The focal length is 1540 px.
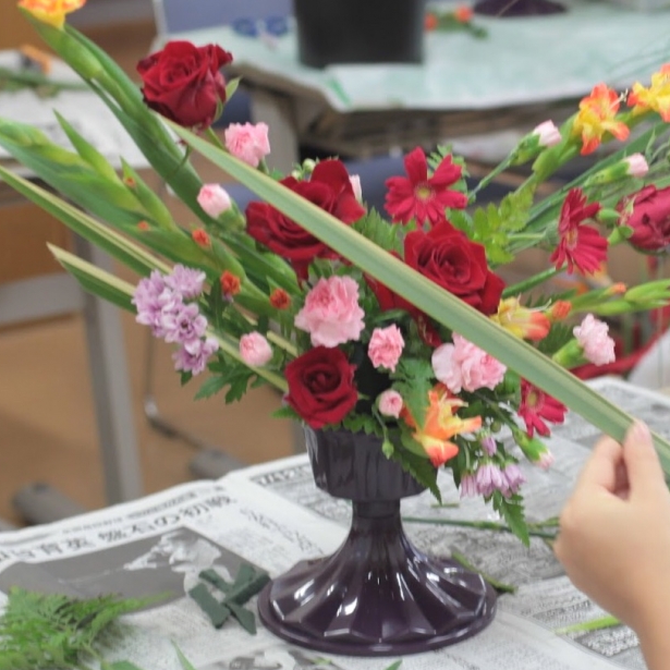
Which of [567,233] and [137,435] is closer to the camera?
[567,233]

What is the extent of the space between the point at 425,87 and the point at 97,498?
3.20ft

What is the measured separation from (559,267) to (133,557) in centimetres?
39

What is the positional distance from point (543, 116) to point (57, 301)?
0.80m

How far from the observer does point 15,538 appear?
3.75 ft

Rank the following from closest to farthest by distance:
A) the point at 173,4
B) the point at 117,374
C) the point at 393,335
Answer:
the point at 393,335 → the point at 117,374 → the point at 173,4

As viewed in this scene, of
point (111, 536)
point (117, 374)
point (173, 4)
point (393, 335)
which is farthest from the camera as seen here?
point (173, 4)

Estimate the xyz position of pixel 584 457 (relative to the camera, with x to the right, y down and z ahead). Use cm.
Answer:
(21, 10, 128)

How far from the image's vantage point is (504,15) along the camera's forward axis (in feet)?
8.99

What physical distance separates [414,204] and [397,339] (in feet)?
0.28

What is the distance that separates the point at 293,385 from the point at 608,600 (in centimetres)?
21

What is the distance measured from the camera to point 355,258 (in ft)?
2.68

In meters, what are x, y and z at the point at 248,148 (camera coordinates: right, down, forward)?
(-0.05, -0.11, 0.91)

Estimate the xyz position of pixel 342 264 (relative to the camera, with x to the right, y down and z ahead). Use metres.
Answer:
(0.00, -0.04, 0.90)

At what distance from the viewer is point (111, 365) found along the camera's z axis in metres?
2.29

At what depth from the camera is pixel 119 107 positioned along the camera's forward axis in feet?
3.05

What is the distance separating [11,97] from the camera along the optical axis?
2.28m

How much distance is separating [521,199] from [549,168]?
0.04 metres

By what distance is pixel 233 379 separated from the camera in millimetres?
943

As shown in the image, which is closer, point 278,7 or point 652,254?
point 652,254

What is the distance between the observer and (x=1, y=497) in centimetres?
277

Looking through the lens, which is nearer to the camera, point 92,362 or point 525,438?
point 525,438

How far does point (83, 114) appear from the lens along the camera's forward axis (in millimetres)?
2184
